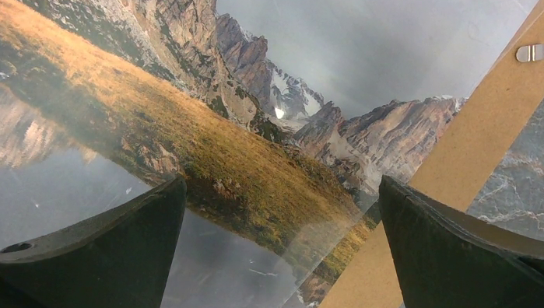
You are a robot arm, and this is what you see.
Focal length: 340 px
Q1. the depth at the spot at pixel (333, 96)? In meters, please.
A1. 0.15 m

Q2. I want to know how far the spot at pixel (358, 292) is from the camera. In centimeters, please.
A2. 17 cm

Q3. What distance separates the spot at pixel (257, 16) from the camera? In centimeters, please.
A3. 15 cm

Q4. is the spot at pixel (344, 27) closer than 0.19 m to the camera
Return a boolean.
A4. true

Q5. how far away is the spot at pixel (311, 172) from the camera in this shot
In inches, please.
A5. 6 in

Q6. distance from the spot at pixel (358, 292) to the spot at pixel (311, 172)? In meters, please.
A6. 0.07 m

